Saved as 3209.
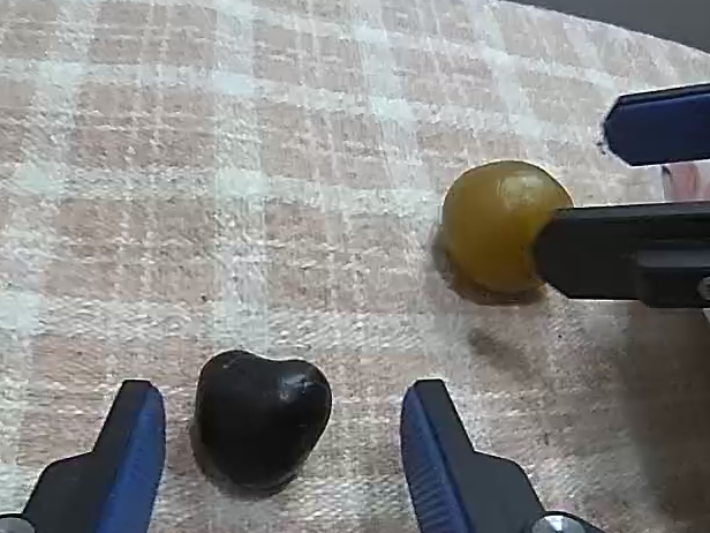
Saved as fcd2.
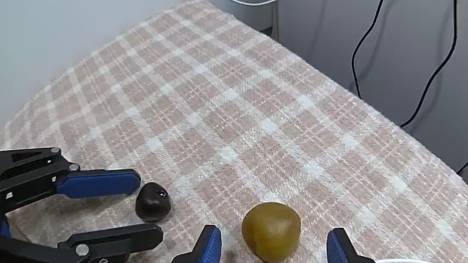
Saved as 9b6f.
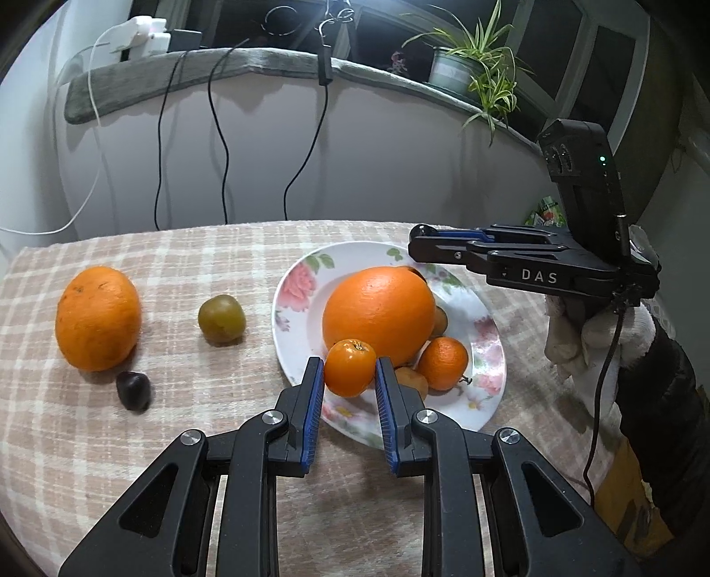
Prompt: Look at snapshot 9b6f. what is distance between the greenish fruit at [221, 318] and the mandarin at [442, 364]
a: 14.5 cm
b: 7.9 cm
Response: a

